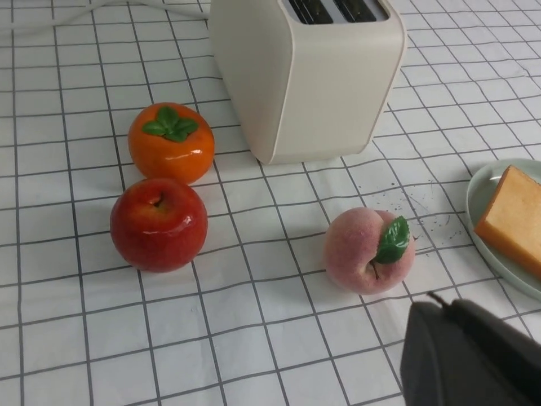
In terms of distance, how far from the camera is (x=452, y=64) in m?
0.75

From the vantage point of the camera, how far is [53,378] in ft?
1.19

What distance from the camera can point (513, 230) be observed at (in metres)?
0.50

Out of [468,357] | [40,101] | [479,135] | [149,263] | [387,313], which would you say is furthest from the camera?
[479,135]

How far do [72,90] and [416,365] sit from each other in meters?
0.54

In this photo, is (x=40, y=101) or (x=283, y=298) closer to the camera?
(x=283, y=298)

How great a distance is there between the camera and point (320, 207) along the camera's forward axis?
0.52 m

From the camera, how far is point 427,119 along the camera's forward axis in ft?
2.15

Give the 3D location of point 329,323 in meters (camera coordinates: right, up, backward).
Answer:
(0.051, -0.104, -0.441)

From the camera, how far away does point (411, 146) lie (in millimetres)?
615

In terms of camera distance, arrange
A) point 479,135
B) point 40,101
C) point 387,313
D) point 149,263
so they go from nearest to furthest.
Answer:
point 149,263 → point 387,313 → point 40,101 → point 479,135

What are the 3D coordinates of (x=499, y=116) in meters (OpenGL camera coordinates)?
(0.300, 0.113, -0.690)

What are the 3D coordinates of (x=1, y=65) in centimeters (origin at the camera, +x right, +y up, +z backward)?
(-29.9, 15.4, -55.8)

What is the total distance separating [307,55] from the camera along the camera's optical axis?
42.1 cm

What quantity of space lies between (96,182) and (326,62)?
24.1cm

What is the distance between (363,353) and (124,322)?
0.20 m

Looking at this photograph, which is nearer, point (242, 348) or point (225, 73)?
point (242, 348)

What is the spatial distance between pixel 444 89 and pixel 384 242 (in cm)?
36.9

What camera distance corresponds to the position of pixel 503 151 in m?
0.64

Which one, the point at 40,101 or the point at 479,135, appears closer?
the point at 40,101

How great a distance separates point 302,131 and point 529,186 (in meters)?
0.25

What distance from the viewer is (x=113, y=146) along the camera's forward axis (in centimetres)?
51.5

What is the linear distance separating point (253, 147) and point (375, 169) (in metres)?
0.15
